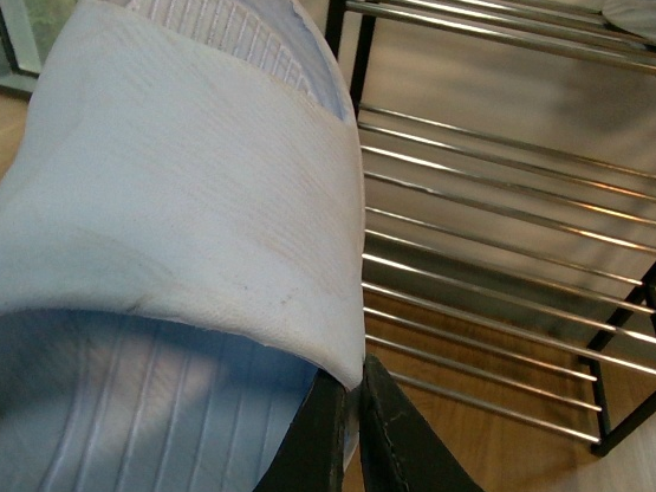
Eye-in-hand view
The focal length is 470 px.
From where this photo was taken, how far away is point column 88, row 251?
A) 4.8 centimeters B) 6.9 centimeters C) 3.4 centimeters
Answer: B
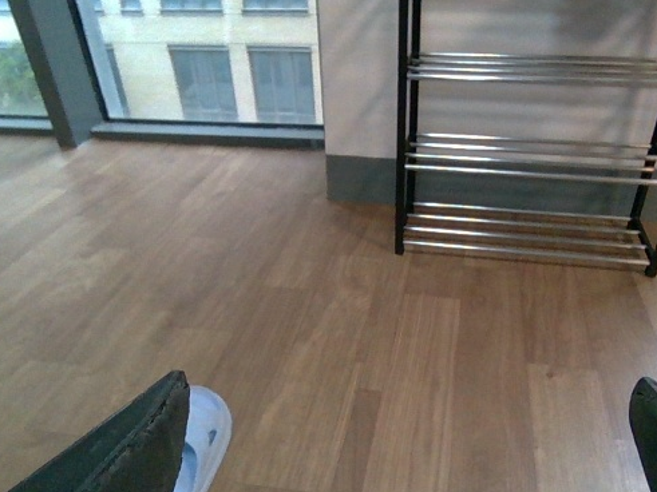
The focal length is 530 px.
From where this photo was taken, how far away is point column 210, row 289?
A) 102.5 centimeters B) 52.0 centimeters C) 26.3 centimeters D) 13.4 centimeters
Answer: A
